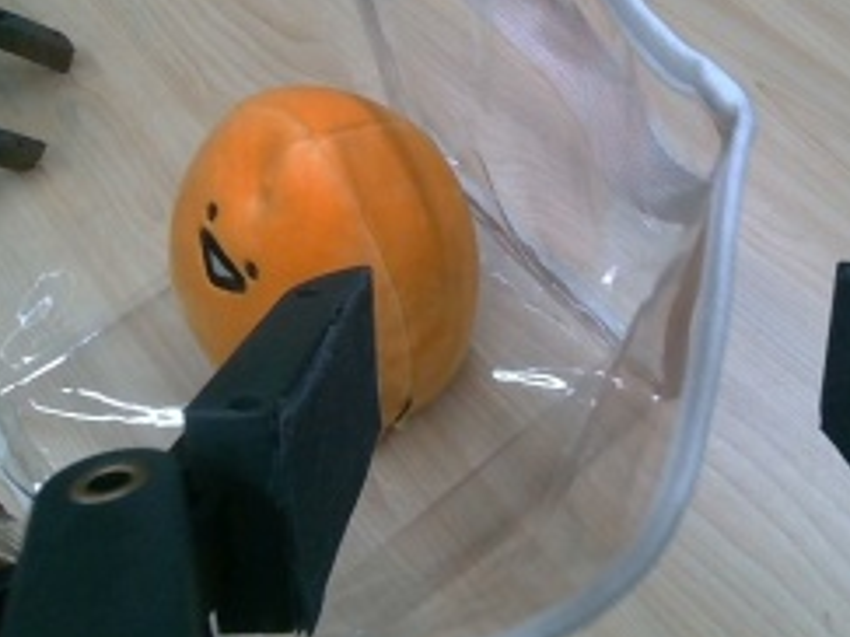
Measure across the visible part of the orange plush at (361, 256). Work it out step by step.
Physical span ≈ 11.1 cm
Edge pixels: (180, 189), (475, 298)
Span in pixels = sqrt((475 - 180)^2 + (298 - 189)^2) = 314 px
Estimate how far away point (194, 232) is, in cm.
25.9
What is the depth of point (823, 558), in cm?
30.6
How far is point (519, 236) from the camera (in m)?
0.380
